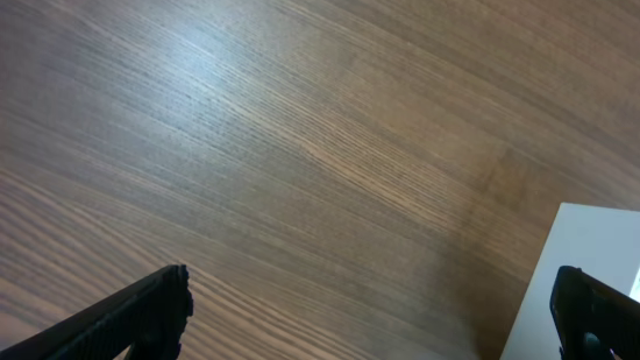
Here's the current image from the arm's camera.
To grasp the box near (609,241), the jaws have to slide right.
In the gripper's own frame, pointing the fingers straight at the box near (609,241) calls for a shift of 176 millimeters to the right and 112 millimeters down.
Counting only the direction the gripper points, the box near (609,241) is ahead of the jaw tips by 152 millimeters.
